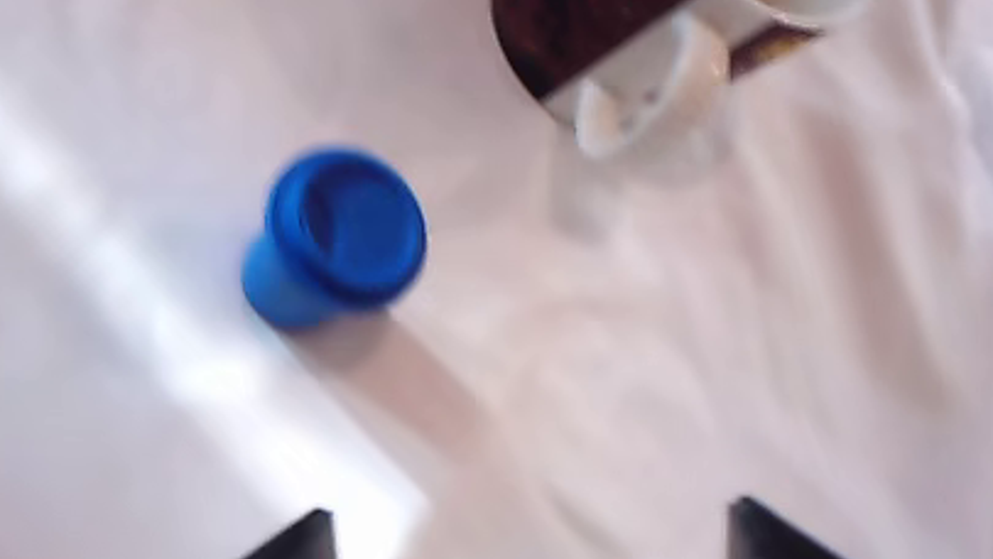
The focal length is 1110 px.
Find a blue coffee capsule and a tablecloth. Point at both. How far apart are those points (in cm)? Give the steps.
Blue coffee capsule: pixel (337, 239), depth ≈ 23.7 cm
Tablecloth: pixel (869, 258), depth ≈ 38.2 cm
Gap across the image ≈ 16.4 cm
Depth gap = 38.2 - 23.7 = 14.5 cm
Total distance = √(gap across the image² + depth gap²) = √(16.4² + 14.5²) = 21.9 cm
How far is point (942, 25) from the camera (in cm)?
43.7
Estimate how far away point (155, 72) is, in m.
0.28
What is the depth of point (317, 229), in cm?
23.5
